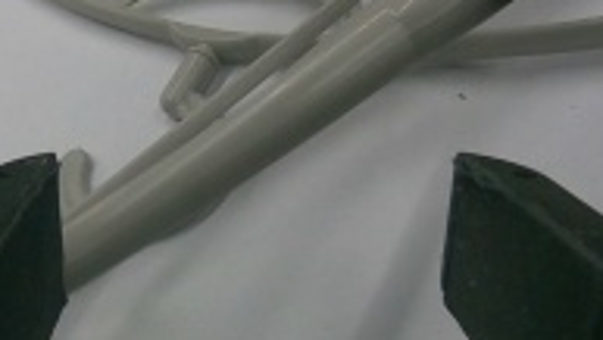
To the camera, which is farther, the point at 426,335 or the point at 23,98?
the point at 23,98

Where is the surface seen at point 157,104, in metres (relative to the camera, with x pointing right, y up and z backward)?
(-0.056, 0.025, -0.256)

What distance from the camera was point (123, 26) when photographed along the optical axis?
11.17 inches

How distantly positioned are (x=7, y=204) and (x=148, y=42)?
0.208 metres

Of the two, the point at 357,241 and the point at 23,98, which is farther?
the point at 23,98

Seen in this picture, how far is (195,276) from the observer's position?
0.206 m

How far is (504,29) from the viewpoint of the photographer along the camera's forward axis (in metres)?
0.248

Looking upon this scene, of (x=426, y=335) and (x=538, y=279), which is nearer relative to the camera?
(x=538, y=279)

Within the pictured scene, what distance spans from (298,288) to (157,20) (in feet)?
0.444

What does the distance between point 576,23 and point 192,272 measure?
0.152 metres

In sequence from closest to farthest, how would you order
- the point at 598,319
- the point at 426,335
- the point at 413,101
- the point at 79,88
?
the point at 598,319 → the point at 426,335 → the point at 413,101 → the point at 79,88

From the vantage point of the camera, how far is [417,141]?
22.6 cm

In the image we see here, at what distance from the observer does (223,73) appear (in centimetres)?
25.6

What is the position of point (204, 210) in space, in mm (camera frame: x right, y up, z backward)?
(-32, -13, -217)

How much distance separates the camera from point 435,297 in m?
0.192

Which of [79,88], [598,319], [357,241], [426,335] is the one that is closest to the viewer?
[598,319]

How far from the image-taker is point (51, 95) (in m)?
0.269

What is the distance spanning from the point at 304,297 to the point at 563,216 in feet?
0.387

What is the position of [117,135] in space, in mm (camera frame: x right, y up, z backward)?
(-70, 13, -249)

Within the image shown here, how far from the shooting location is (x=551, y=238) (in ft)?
0.277

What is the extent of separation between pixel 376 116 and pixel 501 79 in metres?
0.043

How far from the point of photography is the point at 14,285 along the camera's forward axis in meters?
0.078

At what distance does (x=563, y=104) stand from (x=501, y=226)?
14.7cm
